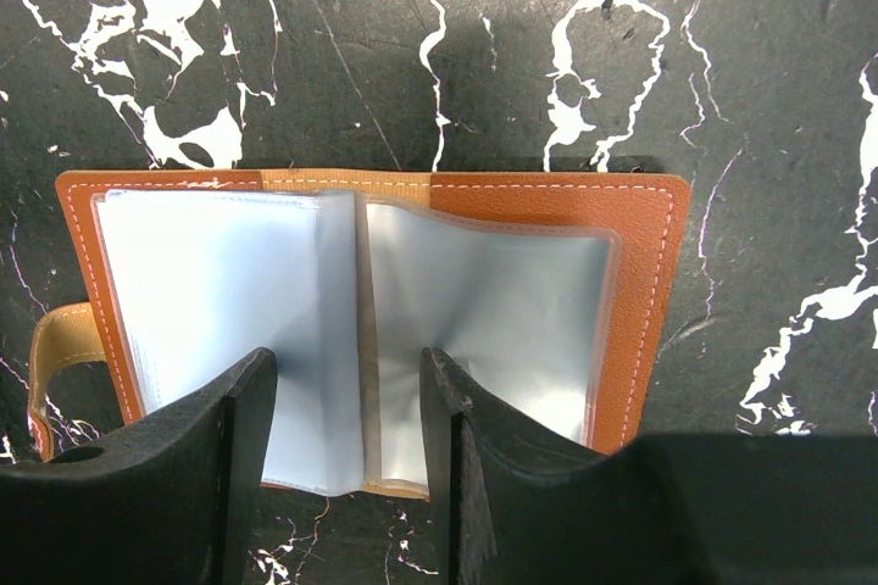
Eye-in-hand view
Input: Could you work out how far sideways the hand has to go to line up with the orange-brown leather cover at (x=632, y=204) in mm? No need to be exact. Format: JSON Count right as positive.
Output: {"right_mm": 69}
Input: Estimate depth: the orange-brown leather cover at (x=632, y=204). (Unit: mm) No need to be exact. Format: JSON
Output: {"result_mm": 124}
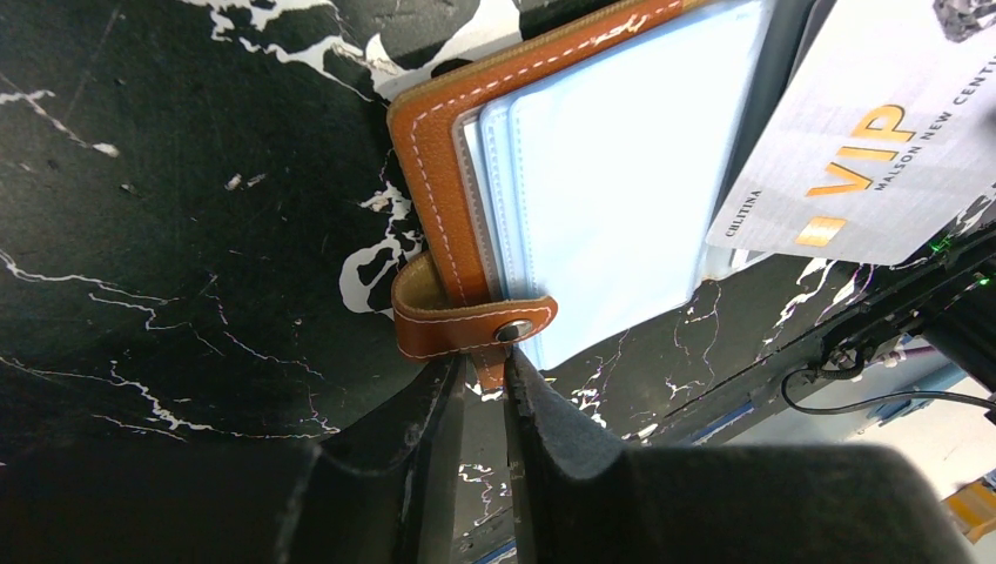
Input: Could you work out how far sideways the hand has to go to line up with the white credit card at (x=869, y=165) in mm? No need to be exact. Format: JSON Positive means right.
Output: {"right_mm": 90}
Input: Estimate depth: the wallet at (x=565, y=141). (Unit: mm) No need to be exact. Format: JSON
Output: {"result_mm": 95}
